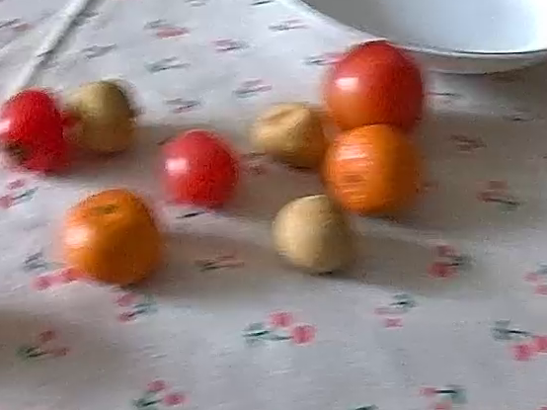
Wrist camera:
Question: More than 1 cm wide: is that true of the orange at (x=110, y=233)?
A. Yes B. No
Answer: A

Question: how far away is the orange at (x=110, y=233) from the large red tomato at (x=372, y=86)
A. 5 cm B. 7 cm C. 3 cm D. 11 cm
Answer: D

